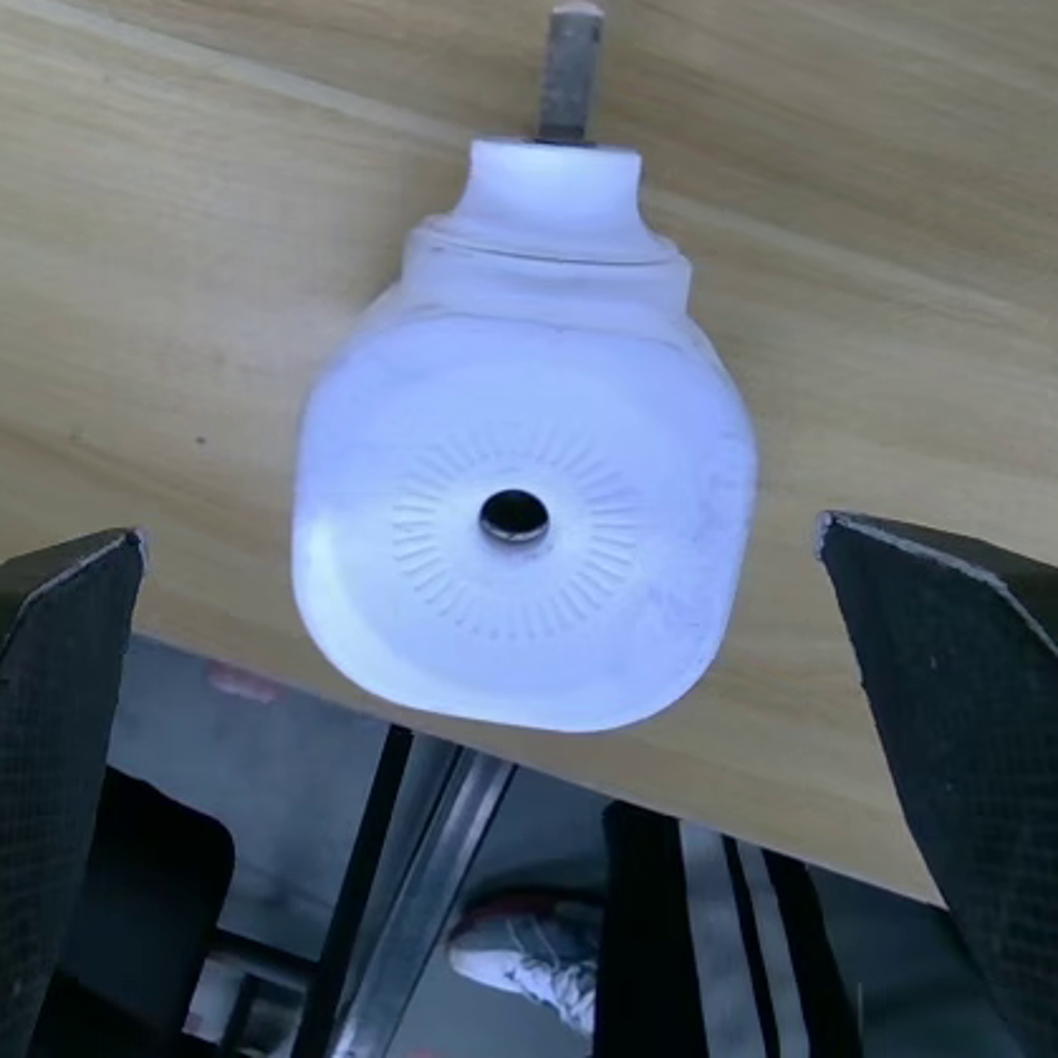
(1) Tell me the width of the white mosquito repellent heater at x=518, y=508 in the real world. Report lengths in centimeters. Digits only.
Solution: 4.3
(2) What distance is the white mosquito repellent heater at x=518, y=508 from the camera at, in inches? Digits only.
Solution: 4.6
